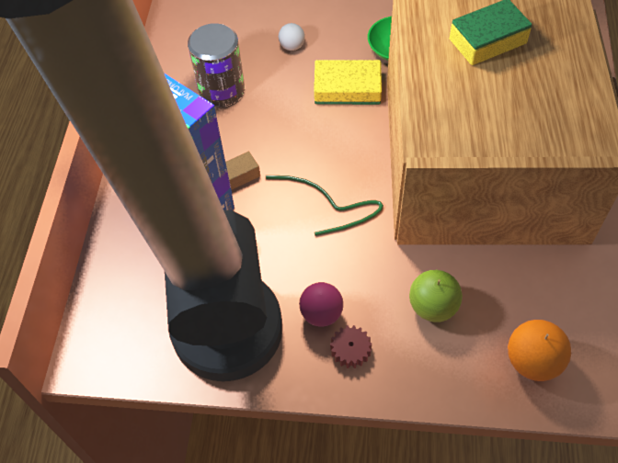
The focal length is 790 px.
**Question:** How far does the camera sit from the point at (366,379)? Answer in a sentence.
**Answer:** It's roughly 97.7 cm from the lens.

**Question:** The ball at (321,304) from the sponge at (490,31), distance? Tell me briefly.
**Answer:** Roughly 40.6 cm.

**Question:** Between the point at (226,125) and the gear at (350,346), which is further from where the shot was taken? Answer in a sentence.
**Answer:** My answer is the point at (226,125).

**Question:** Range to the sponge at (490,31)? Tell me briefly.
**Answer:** Estimated at 99.7 cm.

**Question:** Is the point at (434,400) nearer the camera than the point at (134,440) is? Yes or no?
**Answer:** Yes

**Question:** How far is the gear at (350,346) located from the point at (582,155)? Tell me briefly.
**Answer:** Straight line: 36.2 cm.

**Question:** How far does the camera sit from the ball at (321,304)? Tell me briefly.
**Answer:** Approximately 97.5 cm.

